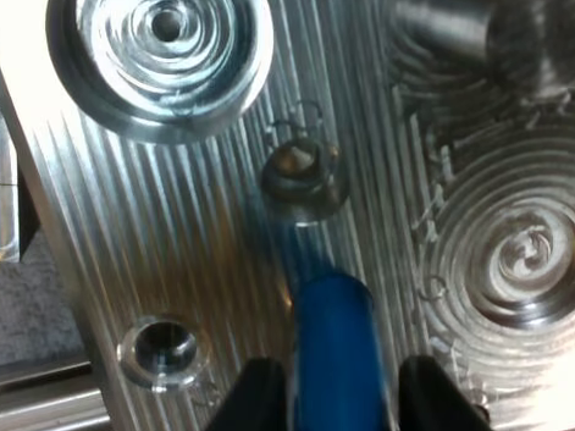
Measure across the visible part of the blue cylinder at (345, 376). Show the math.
Real span: about 1.3 cm
Opposite edges: (298, 378), (381, 376)
Span in pixels = sqrt((381 - 298)^2 + (378 - 376)^2) = 83 px
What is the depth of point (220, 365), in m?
0.163
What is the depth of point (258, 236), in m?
0.154
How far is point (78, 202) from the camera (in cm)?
14.7
